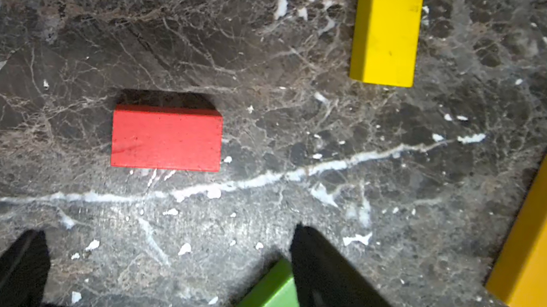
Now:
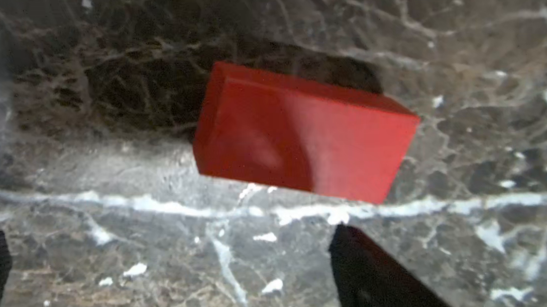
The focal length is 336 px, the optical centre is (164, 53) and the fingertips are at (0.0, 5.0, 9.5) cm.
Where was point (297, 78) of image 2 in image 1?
[162, 107]
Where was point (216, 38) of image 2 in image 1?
[114, 92]
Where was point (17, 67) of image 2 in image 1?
[13, 123]
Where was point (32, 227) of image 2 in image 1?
[27, 220]
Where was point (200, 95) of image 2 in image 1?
[111, 125]
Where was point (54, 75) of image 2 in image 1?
[32, 124]
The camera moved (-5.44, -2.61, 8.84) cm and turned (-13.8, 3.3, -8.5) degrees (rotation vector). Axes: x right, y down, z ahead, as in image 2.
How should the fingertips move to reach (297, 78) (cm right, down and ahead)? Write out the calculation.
Same point in image 1: (162, 107)
Lens distortion: small
Corrected for the turn = (162, 107) rotated by (13.8, -3.3, 8.5) degrees = (141, 24)
Parallax in x = 141 − 297 = -156 px
Pixels from centre = 141 − 164 = -23 px
Depth = (focal length × move right − pixels from centre × move ahead) ÷ parallax = (336 × (-5.44) − (-23) × 8.84) ÷ (-156) = (-1827.84 − (-203.32)) ÷ (-156) = -1624.52 ÷ (-156) = 10.4 cm
Right of the camera = (x − centre x) × depth ÷ focal length = (297 − 164) × 10.4 ÷ 336 = 4.1 cm
Down from the camera = (y − centre y) × depth ÷ focal length = (78 − 53) × 10.4 ÷ 336 = 0.8 cm
From the fingertips = (right, down, depth) − fingertips = (4.1, 0.8, 10.4) − (0.0, 5.0, 9.5) = (4.1, -4.2, 0.9) cm
Would the fingertips close on that exact spot? no
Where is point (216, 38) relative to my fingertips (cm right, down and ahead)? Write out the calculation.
Same point in image 1: (114, 92)
Lens distortion: small
Corrected for the turn = (114, 92) rotated by (13.8, -3.3, 8.5) degrees = (95, 2)
Parallax in x = 95 − 216 = -121 px
Pixels from centre = 95 − 164 = -69 px
Depth = (focal length × move right − pixels from centre × move ahead) ÷ parallax = (336 × (-5.44) − (-69) × 8.84) ÷ (-121) = (-1827.84 − (-609.96)) ÷ (-121) = -1217.88 ÷ (-121) = 10.1 cm
Right of the camera = (x − centre x) × depth ÷ focal length = (216 − 164) × 10.1 ÷ 336 = 1.6 cm
Down from the camera = (y − centre y) × depth ÷ focal length = (38 − 53) × 10.1 ÷ 336 = -0.5 cm
From the fingertips = (right, down, depth) − fingertips = (1.6, -0.5, 10.1) − (0.0, 5.0, 9.5) = (1.6, -5.5, 0.6) cm
Would the fingertips close on that exact spot? no
